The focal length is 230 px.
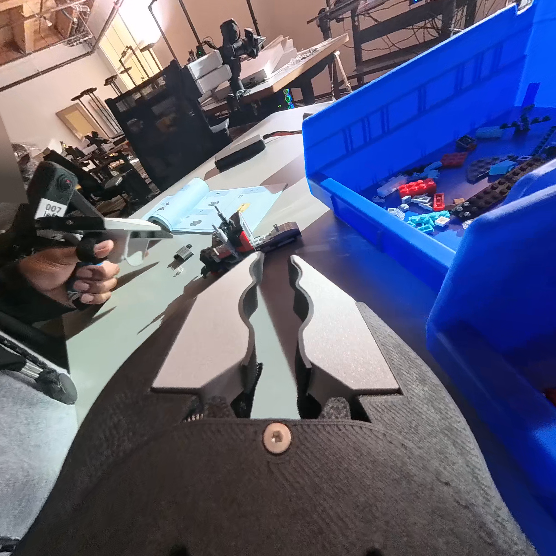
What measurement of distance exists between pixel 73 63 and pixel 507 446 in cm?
808.8

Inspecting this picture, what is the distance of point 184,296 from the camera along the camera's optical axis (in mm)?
293

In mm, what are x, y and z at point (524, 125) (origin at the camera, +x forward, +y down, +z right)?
(248, -162, 262)

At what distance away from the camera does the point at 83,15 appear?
16.148 feet

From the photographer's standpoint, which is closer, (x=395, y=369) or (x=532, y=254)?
(x=395, y=369)

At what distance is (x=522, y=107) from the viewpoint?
283 mm

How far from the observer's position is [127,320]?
303 millimetres

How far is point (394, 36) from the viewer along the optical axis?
253.2 centimetres

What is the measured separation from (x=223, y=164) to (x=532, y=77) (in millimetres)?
518

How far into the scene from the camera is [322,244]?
0.261 m

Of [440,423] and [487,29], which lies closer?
[440,423]

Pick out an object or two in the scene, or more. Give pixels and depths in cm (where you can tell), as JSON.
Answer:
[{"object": "model", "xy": [237, 243], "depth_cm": 25.5}, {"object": "black box", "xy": [240, 152], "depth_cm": 55.1}, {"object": "blue bin", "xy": [370, 192]}]

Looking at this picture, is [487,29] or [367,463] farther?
[487,29]

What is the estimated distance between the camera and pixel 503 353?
0.446 ft

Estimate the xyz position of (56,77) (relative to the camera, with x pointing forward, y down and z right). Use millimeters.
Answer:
(4835, -4157, -4589)

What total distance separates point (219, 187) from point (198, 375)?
495mm

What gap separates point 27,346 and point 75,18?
8246 mm

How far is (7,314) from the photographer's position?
28.1 cm
